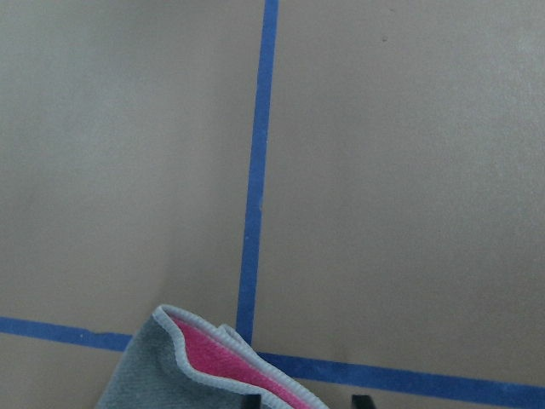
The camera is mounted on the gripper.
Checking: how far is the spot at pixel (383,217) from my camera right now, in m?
0.208
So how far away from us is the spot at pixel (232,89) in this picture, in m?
0.260
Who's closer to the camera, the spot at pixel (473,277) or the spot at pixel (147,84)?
spot at pixel (473,277)
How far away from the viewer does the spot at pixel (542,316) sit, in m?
0.176
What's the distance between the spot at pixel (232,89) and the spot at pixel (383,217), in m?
0.130
